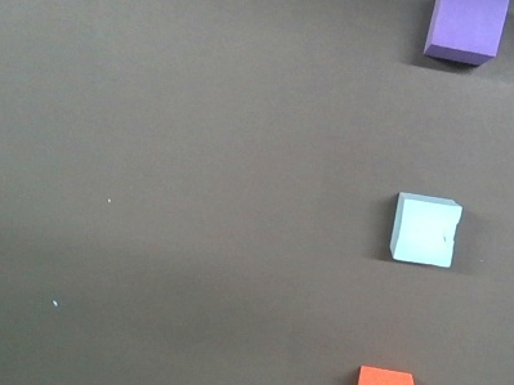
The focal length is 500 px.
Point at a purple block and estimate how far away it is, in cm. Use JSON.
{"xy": [470, 8], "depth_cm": 45.0}
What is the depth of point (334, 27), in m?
0.521
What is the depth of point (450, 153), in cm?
53.3
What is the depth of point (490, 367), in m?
0.569
